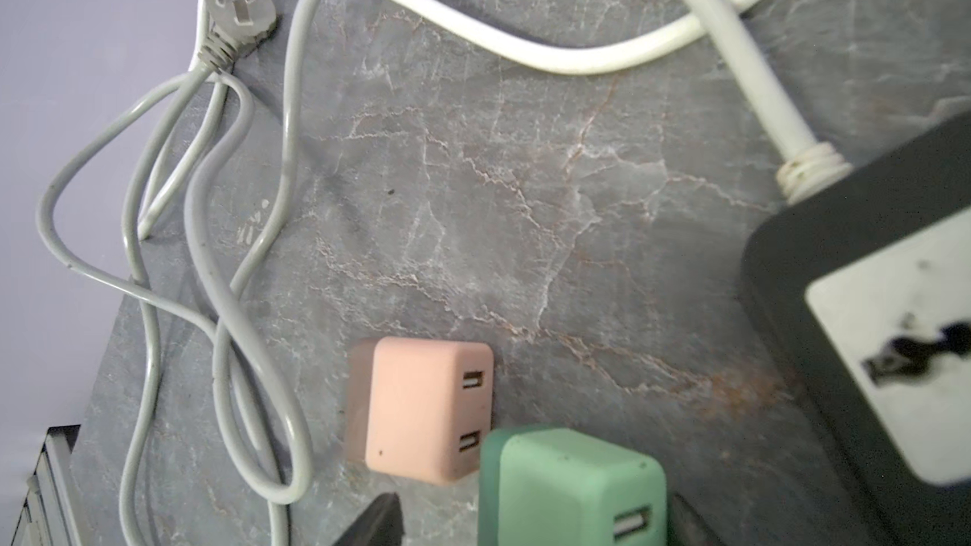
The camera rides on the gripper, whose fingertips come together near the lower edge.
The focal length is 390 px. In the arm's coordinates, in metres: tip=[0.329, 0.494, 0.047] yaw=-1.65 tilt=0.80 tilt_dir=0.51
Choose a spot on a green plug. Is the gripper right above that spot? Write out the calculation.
Green plug: pixel (571, 534)
Going straight down, the gripper lands at: (522, 515)
Gap right in the picture ≈ 0.018 m
Gap up in the picture ≈ 0.003 m
Picture right, in the arm's axes = (cos(yaw), sin(yaw)) = (cos(-1.65), sin(-1.65)) = (-0.079, -0.997)
Picture up, in the arm's axes = (-sin(yaw), cos(yaw)) = (0.997, -0.079)
Move = gap right × picture right + gap up × picture up = 0.018 × (-0.079, -0.997) + 0.003 × (0.997, -0.079) = (0.002, -0.018) m
Goal = tip + move = (0.329, 0.494) + (0.002, -0.018) = (0.331, 0.476) m
Distance to move = √(0.002² + (-0.018)²) = 0.018 m
Lined up (within 0.02 m)? 0.018 < 0.02, so yes
